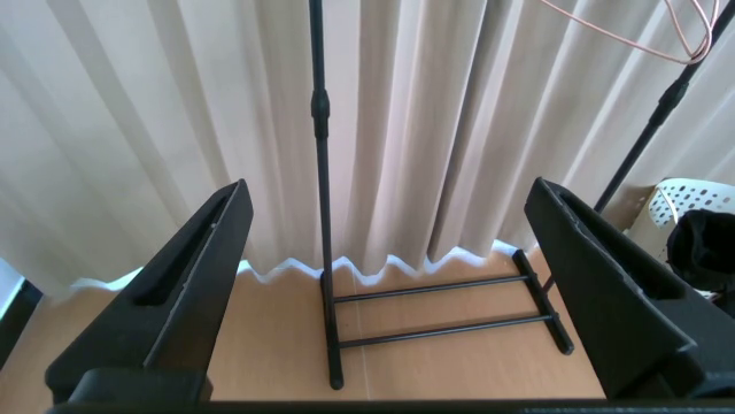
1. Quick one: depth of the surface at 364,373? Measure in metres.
The surface at 364,373 has a depth from the camera of 1.169 m.
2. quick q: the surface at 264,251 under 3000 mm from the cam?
Yep.
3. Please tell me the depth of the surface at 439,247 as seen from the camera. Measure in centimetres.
The estimated depth of the surface at 439,247 from the camera is 134.9 cm.
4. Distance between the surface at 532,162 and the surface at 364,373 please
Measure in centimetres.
The surface at 532,162 and the surface at 364,373 sit about 85.6 cm from each other.
